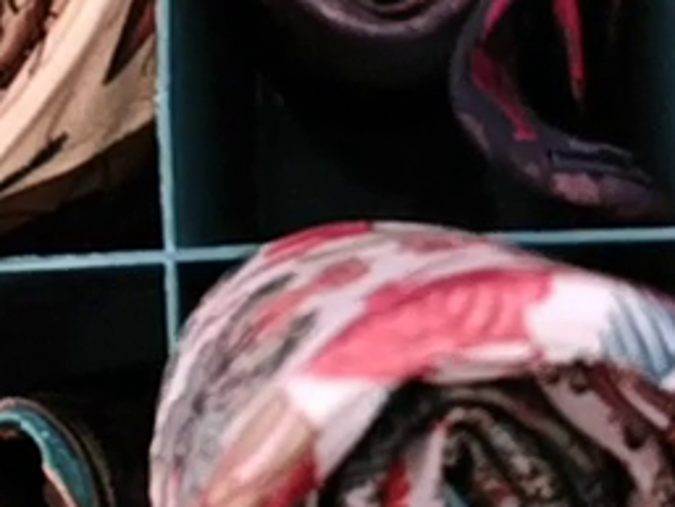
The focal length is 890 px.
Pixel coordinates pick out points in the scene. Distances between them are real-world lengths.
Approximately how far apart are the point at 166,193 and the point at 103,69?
16mm

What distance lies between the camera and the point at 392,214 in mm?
160

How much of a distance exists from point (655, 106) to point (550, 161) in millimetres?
18

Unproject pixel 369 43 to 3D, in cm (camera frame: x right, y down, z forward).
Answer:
(0.3, -2.3, 9.4)

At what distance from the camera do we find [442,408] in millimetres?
64

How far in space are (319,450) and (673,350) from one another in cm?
2.2

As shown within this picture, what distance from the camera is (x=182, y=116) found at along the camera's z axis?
0.100 metres

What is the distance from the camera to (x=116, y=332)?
16.2cm

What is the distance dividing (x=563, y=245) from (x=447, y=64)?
0.078ft

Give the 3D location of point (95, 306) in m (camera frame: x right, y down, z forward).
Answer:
(-0.045, 0.010, 0.163)

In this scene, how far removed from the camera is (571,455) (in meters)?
0.064

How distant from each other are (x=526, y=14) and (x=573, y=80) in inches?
0.47

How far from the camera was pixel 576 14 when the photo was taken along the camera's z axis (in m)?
0.104

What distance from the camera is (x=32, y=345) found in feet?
0.535

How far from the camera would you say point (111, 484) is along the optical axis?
0.093 meters

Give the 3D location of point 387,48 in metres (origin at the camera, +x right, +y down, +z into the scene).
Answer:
(0.005, -0.022, 0.095)

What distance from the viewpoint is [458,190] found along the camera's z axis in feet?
0.523
